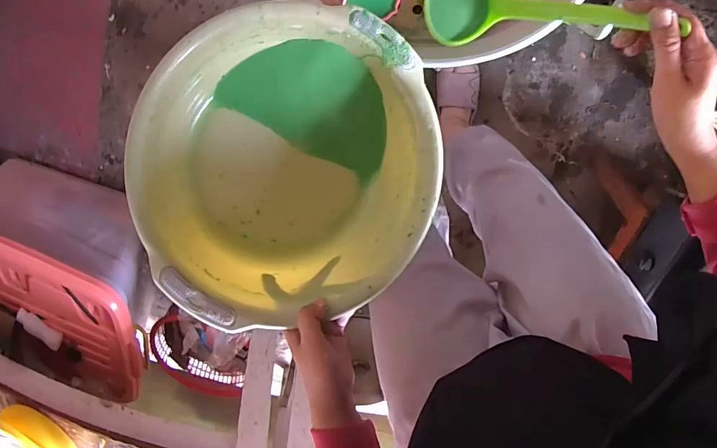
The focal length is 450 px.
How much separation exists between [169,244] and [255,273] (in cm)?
11.2

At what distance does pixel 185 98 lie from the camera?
0.43m

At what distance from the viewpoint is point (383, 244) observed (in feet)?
1.56

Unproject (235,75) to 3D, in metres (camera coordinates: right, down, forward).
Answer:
(-0.145, -0.164, 0.473)

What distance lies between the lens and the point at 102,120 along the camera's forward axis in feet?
3.33

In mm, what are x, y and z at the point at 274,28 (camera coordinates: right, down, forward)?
(-92, -194, 414)

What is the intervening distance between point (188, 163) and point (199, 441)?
0.55 m

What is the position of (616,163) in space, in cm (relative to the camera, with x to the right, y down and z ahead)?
(65.9, -15.9, 100.3)

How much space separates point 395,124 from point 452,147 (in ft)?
1.58

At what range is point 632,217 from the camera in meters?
0.84

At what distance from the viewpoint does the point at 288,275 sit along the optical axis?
0.49 metres

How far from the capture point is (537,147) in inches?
41.72

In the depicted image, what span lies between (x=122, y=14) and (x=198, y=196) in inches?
29.27

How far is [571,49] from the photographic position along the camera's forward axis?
0.90 m

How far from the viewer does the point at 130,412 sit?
0.72m

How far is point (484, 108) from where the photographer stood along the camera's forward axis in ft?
3.29

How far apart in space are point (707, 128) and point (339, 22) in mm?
346
